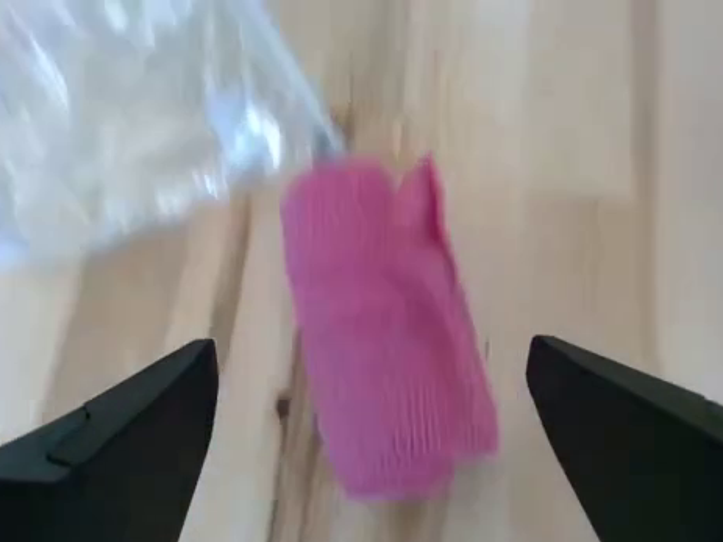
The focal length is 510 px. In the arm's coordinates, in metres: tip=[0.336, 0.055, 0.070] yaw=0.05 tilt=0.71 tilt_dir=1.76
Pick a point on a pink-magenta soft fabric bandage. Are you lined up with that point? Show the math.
Pink-magenta soft fabric bandage: pixel (394, 361)
Where the gripper would land if lowered straight down: (379, 390)
Error right in the image ~ 0.004 m
Error up in the image ~ 0.008 m
Image right, in the arm's axes = (cos(yaw), sin(yaw)) = (cos(0.05), sin(0.05)) = (0.999, 0.050)
Image up, in the arm's axes = (-sin(yaw), cos(yaw)) = (-0.050, 0.999)
Move = error right * image right + error up * image up = 0.004 * (0.999, 0.050) + 0.008 * (-0.050, 0.999) = (0.004, 0.008) m
Target = tip + move = (0.336, 0.055) + (0.004, 0.008) = (0.340, 0.063) m
Length of the move = sqrt(0.004**2 + 0.008**2) = 0.009 m
Lined up (within 0.02 m)? 0.009 < 0.02, so yes
